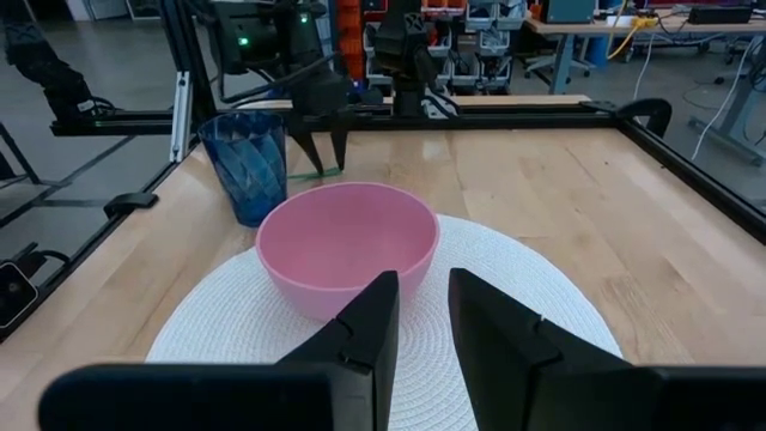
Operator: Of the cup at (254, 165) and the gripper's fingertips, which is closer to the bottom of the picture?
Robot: the gripper's fingertips
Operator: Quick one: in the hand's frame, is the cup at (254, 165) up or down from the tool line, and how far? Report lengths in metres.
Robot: down 0.038 metres
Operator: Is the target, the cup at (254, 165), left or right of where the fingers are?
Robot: left
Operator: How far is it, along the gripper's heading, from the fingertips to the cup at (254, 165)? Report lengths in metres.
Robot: 0.315 metres
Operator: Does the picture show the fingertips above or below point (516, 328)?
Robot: above
